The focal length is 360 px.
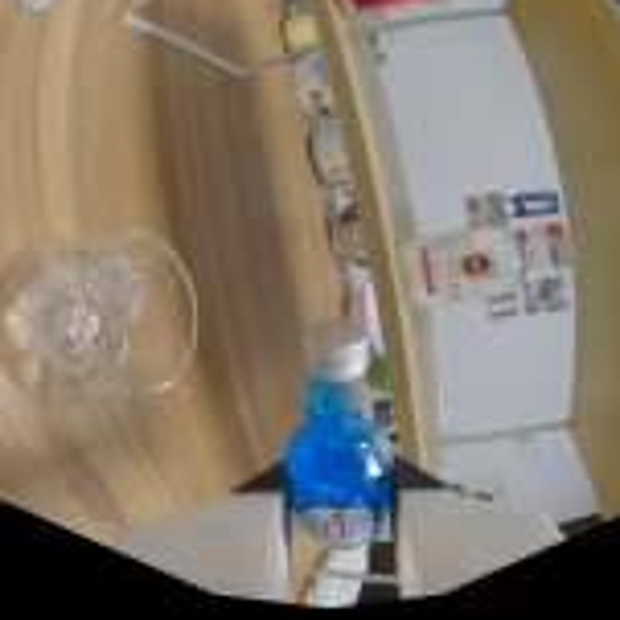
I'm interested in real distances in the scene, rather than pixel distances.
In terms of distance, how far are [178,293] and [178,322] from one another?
0.043 feet

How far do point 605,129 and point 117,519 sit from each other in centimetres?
39.8

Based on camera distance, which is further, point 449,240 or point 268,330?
point 268,330

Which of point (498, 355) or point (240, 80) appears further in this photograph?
point (498, 355)

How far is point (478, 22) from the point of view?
123.2cm

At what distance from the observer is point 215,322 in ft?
0.957

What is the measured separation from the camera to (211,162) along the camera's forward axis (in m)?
0.302

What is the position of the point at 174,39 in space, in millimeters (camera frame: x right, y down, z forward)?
(-128, -242, 237)

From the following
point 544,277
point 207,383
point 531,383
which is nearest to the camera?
point 207,383

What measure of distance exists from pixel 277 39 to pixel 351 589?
90.9cm

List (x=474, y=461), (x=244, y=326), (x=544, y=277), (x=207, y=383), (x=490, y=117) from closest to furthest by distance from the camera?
(x=207, y=383) < (x=244, y=326) < (x=490, y=117) < (x=544, y=277) < (x=474, y=461)

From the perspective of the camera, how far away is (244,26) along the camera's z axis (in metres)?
0.368

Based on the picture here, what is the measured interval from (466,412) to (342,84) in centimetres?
230.6

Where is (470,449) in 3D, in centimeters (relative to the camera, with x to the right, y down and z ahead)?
(107.3, 97.4, 214.7)

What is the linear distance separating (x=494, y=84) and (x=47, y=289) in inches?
85.37

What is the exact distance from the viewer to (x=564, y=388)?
71.46 inches

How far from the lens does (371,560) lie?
8.276ft

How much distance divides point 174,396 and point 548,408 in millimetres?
2387

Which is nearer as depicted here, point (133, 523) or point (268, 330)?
point (133, 523)

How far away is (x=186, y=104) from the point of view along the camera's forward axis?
0.268m

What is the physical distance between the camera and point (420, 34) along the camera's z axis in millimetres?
1420

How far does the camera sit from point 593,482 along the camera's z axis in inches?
8.97

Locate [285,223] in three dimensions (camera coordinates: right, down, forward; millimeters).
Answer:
(-32, -108, 442)
